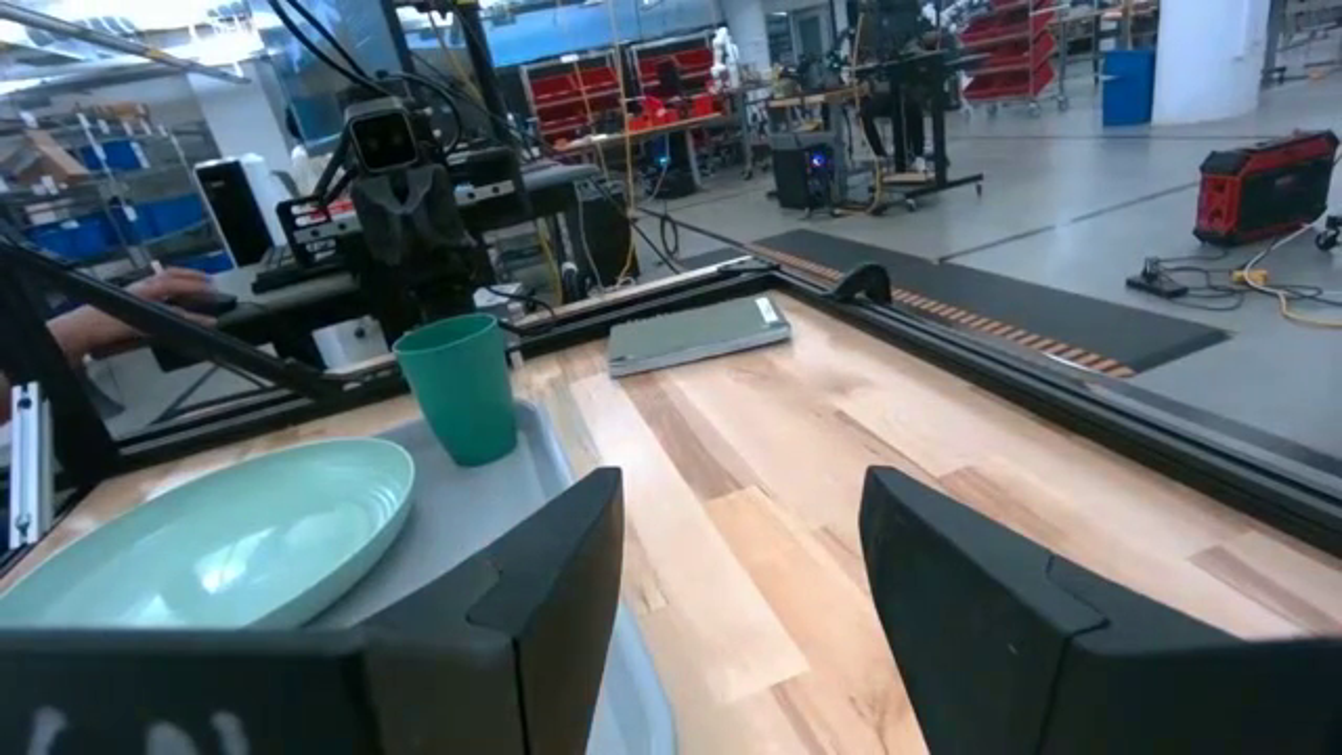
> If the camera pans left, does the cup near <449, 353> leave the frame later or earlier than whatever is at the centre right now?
later
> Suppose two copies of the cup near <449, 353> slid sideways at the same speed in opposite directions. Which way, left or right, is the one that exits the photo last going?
right
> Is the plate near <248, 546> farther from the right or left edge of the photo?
right
